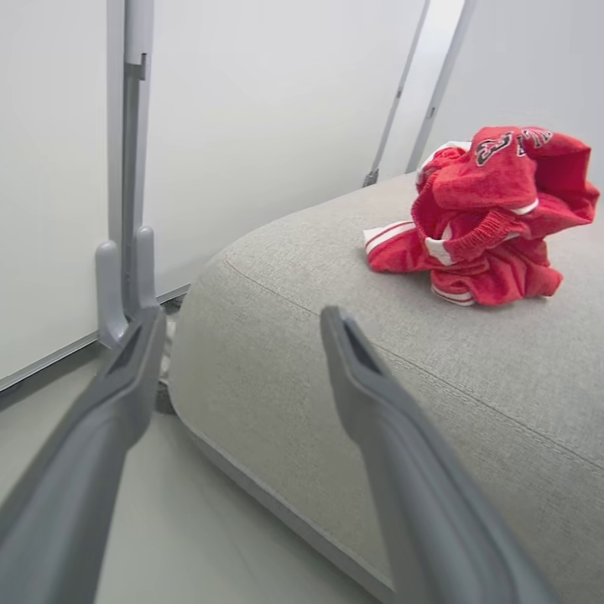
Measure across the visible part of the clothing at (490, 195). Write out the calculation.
Real span ≈ 15.2 cm
Opposite edges: (447, 300), (519, 127)
Span in the image = √((519 − 447)² + (300 − 127)²) = 187 px
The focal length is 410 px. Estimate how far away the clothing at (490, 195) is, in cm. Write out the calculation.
Distance from the camera = focal length × real span ÷ span in the image = 410 × 15.2 ÷ 187 = 33.3 cm
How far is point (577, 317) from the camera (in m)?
0.383
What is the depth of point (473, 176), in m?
0.329
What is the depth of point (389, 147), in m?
1.481
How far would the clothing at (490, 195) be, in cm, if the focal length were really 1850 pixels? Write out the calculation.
Distance from the camera = focal length × real span ÷ span in the image = 1850 × 15.2 ÷ 187 = 150.4 cm
